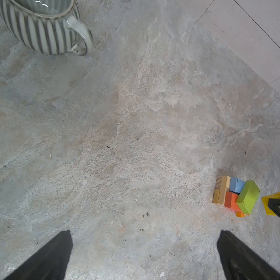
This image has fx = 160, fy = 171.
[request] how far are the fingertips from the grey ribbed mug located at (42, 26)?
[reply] 26.3cm, roughly.
